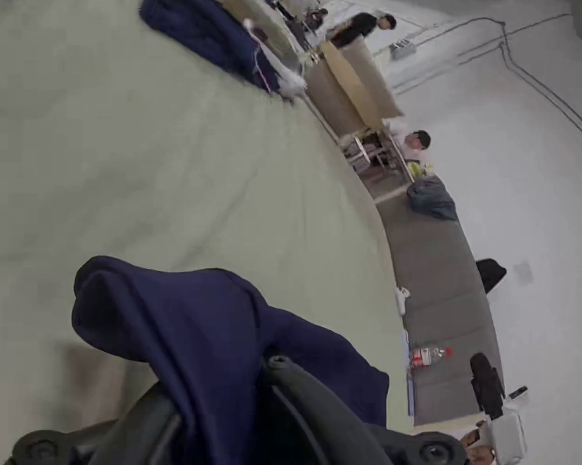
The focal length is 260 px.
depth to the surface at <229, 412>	7.4 cm
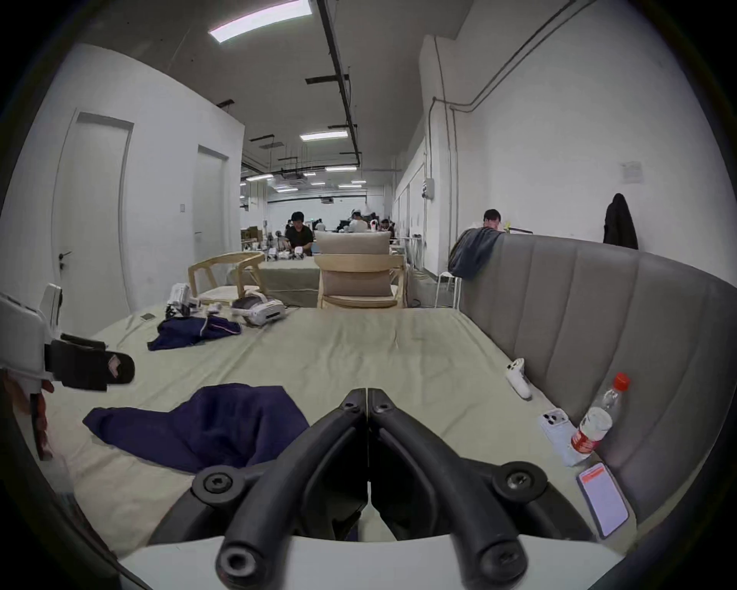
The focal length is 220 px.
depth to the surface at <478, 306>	79.3 cm
